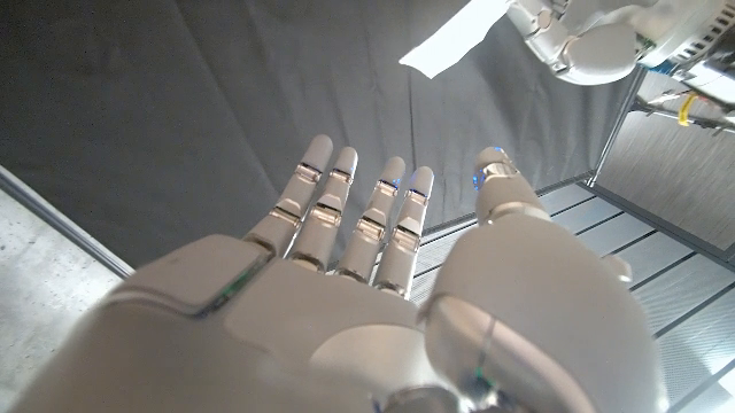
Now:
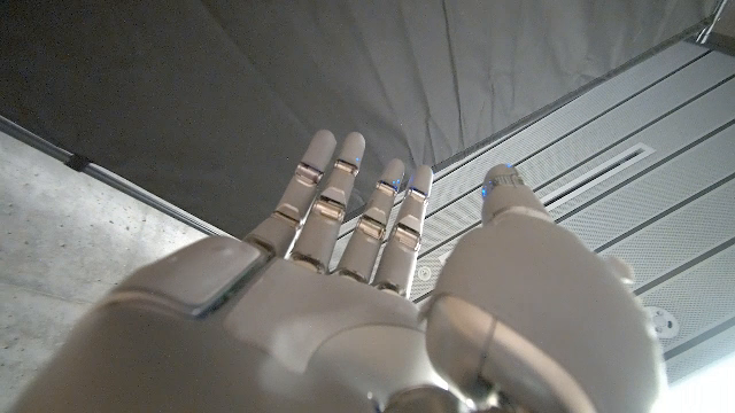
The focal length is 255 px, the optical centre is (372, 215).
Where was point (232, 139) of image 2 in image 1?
[186, 171]
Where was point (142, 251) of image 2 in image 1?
[12, 281]
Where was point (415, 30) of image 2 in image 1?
[386, 120]
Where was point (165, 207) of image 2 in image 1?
[72, 231]
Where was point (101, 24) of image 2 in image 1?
[77, 28]
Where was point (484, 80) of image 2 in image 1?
[438, 175]
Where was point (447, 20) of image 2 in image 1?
[413, 119]
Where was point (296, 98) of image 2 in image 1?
[267, 148]
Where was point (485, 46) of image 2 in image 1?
[441, 147]
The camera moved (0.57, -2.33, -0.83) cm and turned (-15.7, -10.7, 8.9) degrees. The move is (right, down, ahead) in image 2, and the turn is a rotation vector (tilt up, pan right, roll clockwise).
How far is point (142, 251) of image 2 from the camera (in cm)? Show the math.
Same point in image 1: (12, 281)
Lens distortion: small
Without the rotation = (12, 281) rotated by (15.7, 10.7, -8.9) degrees = (144, 243)
Disparity in y = 243 - 251 = -8 px, too small to triangulate
Estimated depth: about 64.0 cm
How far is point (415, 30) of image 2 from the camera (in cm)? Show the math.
Same point in image 1: (386, 120)
Lens distortion: small, but non-square pixels can throw off triangulation
Estimated depth: about 51.0 cm
